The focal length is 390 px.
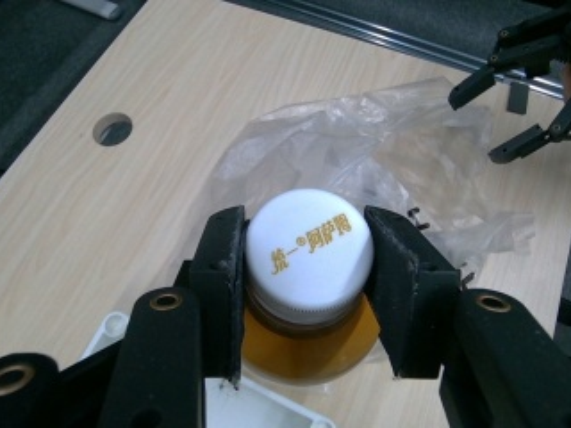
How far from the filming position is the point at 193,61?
0.504 m

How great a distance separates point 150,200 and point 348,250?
1.221 feet

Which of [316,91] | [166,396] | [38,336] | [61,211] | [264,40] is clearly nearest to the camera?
[166,396]

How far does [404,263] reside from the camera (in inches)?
3.16

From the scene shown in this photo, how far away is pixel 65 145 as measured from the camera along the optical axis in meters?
0.457

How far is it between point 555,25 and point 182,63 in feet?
1.314

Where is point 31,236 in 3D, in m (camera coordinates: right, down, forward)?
(-0.278, 0.024, 0.411)

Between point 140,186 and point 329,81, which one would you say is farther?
point 329,81

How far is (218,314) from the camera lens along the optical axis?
7.5 centimetres

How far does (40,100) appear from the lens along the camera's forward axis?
1324 mm

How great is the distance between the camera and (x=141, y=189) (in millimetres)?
431

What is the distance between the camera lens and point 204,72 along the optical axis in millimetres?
496

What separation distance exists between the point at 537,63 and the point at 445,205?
148 millimetres

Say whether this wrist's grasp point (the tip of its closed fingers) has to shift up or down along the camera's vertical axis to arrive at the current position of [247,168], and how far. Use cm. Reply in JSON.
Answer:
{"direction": "up", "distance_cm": 5.0}

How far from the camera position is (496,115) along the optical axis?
0.460 metres

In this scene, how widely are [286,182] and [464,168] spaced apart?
0.765ft

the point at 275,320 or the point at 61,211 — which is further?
the point at 61,211

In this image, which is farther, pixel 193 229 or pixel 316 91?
pixel 316 91

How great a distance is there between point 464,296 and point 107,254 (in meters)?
0.397

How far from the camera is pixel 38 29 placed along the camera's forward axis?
4.795ft

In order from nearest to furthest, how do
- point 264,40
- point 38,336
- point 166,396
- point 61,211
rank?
point 166,396 → point 38,336 → point 61,211 → point 264,40

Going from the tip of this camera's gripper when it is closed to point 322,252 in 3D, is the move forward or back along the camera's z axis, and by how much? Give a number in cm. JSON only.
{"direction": "back", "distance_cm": 2.2}

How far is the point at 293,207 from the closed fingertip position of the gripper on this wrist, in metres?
0.020

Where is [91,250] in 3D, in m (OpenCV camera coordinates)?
(-0.206, 0.039, 0.403)

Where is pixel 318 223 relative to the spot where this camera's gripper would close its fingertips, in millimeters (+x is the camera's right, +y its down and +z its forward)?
(3, -5, -19)

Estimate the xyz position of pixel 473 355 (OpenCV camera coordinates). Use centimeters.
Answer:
(3.1, 2.3, 6.4)

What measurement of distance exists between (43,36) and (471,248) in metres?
1.712
